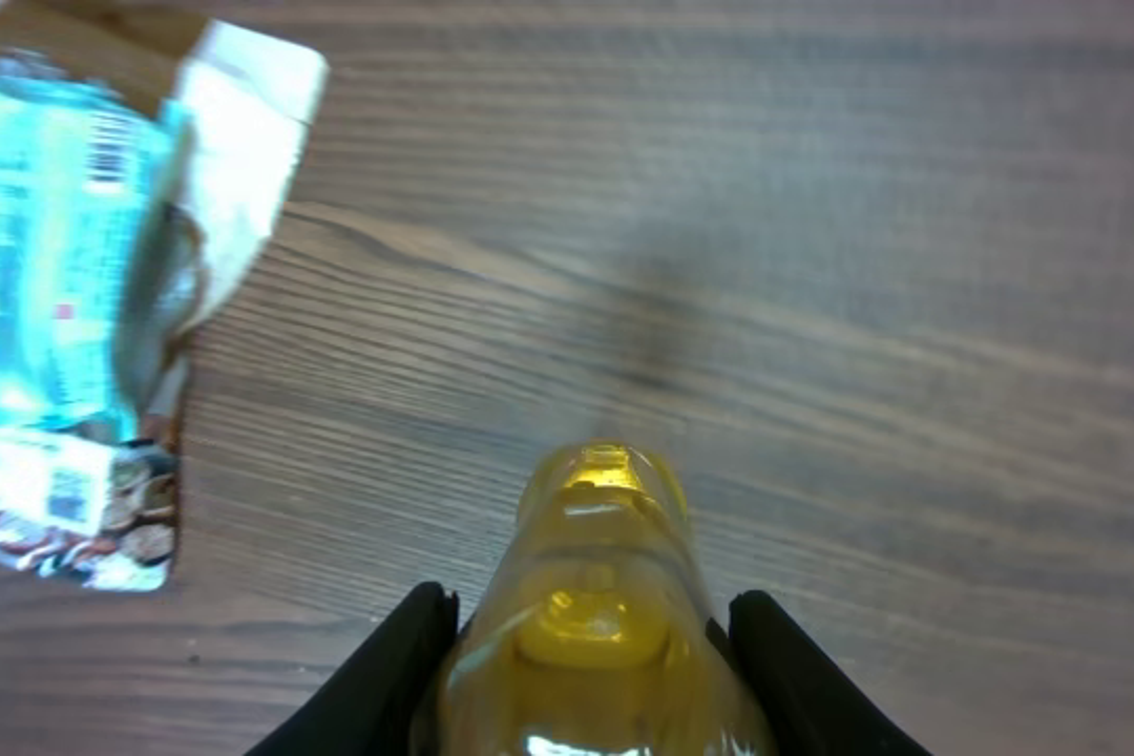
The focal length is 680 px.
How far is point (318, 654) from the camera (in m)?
0.28
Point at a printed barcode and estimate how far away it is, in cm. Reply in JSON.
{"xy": [108, 156], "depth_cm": 23.3}
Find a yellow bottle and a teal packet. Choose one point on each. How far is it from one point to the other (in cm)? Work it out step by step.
Yellow bottle: at (584, 673), depth ≈ 8.1 cm
Teal packet: at (61, 160), depth ≈ 22.8 cm
Gap in the image plane ≈ 21.3 cm
Depth gap = 22.8 - 8.1 = 14.7 cm
Straight-line distance = √(gap in the image plane² + depth gap²) = √(21.3² + 14.7²) = 25.9 cm
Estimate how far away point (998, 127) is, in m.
0.24
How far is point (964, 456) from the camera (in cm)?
25.6
